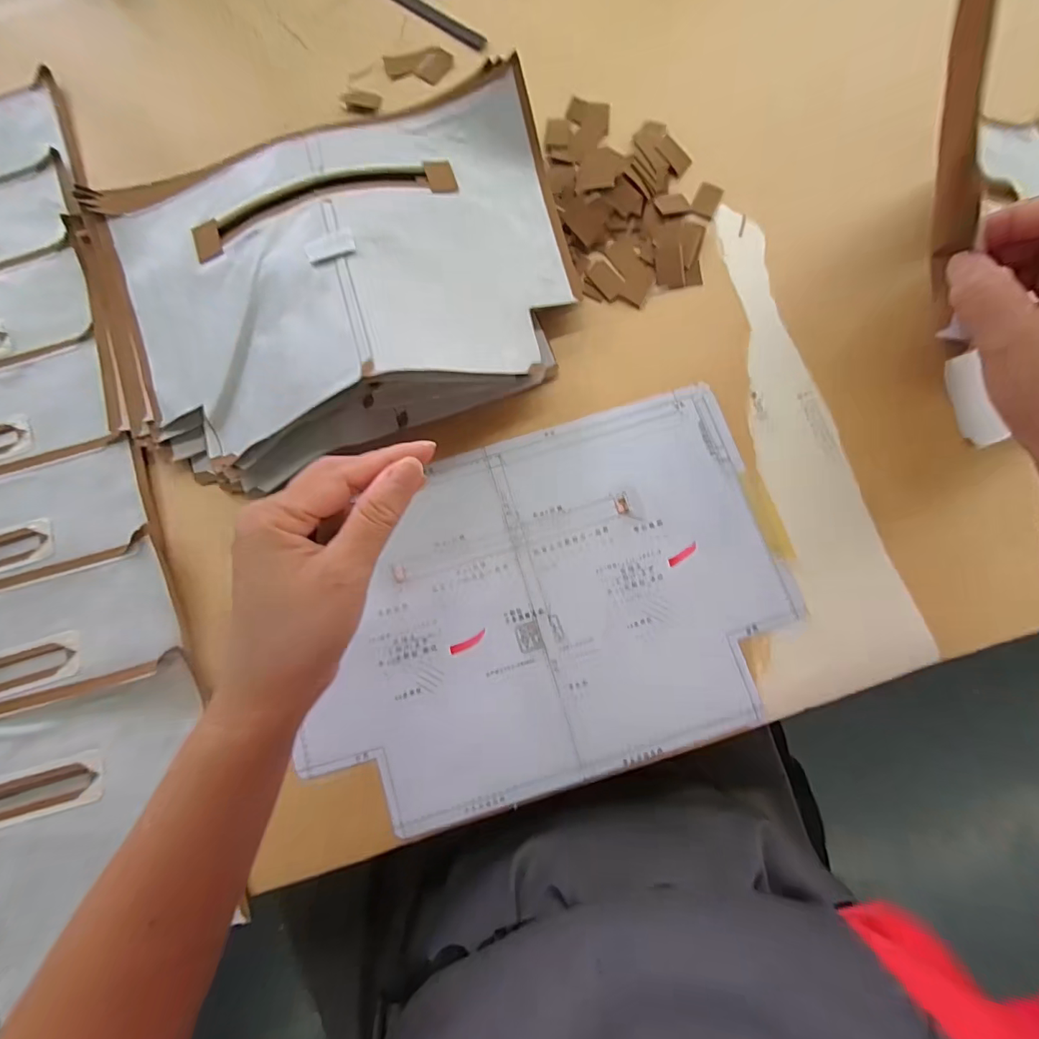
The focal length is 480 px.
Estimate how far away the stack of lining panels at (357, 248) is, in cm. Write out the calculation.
Edge pixels: (142, 366), (562, 234)
Real span ≈ 33.4 cm
Span in the image = √((562 - 142)² + (366 - 234)²) = 440 px
Distance from the camera = focal length × real span / span in the image = 480 × 33.4 / 440 = 36.4 cm
